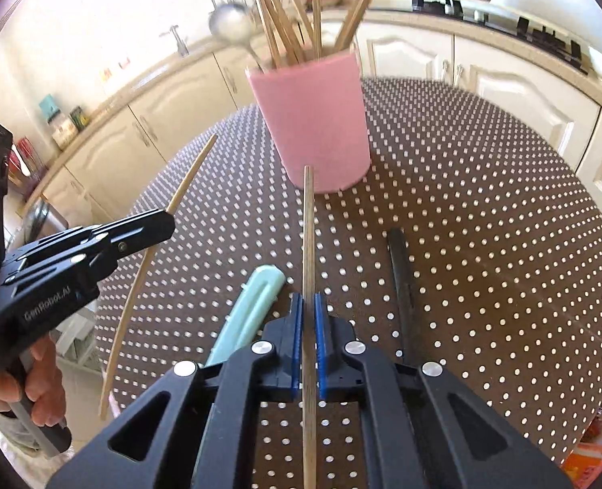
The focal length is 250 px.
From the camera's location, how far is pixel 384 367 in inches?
2.63

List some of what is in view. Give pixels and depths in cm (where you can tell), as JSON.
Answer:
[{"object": "pink utensil holder", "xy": [311, 123], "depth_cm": 15.1}, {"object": "black handle", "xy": [403, 279], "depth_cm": 14.3}, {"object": "wooden chopstick", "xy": [186, 183]}, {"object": "mint-green utensil", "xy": [250, 312], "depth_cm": 15.3}, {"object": "dotted brown table", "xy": [488, 231], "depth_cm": 14.2}]

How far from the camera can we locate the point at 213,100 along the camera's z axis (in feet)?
3.078

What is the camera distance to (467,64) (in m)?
0.389

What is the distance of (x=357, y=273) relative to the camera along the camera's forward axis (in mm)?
155

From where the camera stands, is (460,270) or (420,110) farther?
(420,110)

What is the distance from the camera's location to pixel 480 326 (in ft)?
0.370

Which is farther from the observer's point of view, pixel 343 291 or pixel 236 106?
pixel 236 106

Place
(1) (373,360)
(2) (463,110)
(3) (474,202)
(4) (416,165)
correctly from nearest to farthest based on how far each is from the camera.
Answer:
(1) (373,360), (3) (474,202), (4) (416,165), (2) (463,110)

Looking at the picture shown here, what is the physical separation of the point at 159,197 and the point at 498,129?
42.1 centimetres

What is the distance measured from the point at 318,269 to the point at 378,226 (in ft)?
0.175

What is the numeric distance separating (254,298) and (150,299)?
0.109 m

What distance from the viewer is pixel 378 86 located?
0.298 metres

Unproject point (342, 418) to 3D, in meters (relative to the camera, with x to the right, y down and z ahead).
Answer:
(0.022, 0.094, 0.108)

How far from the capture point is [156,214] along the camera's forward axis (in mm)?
129

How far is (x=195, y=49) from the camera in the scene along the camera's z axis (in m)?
1.046

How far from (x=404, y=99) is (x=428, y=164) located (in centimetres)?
14.1

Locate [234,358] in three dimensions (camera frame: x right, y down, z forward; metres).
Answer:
(-0.021, 0.037, 0.072)
